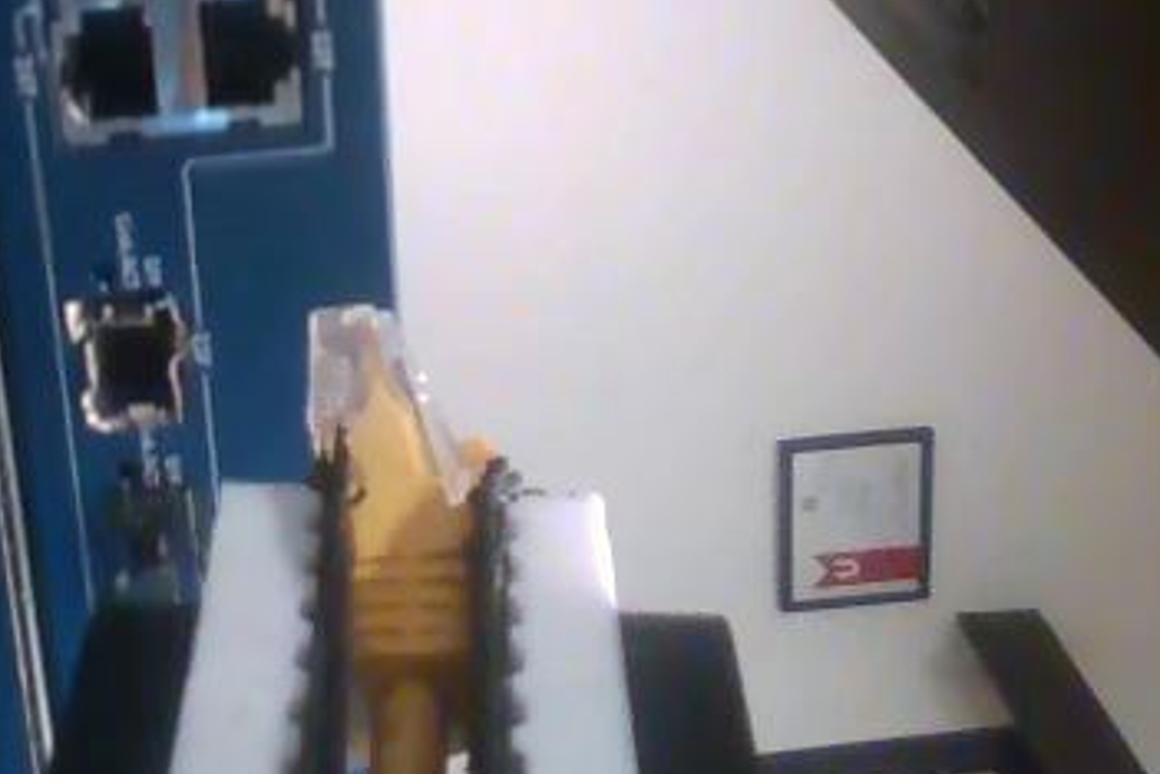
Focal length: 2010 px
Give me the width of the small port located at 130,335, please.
1 centimetre
